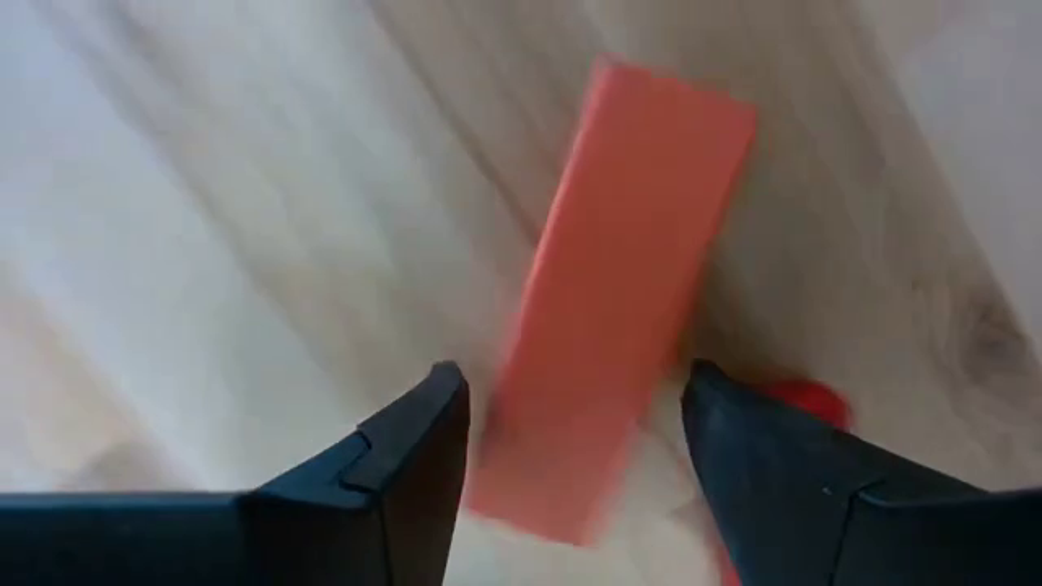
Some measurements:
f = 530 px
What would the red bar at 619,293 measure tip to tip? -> Roughly 9.3 cm at its longest.
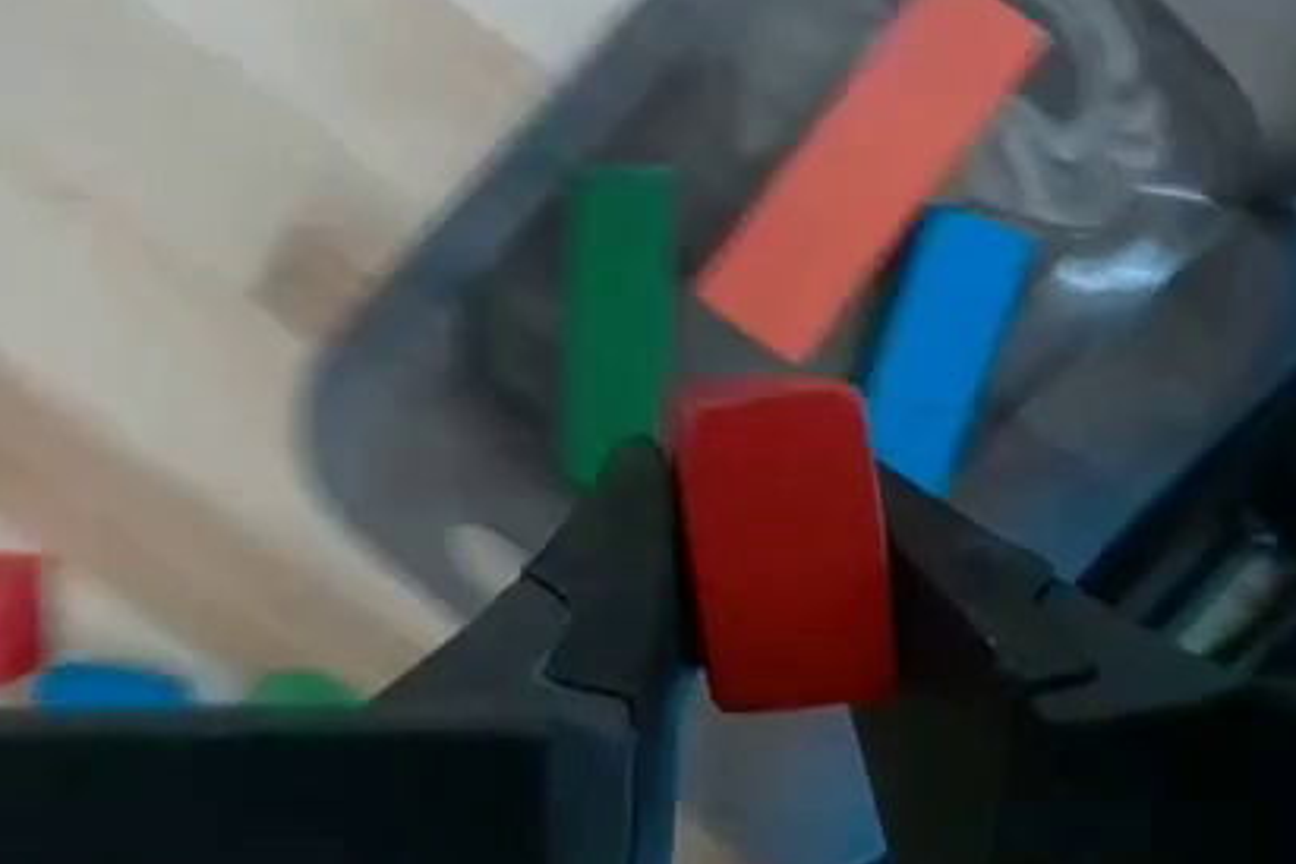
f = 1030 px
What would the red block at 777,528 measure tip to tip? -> Roughly 2.6 cm at its longest.
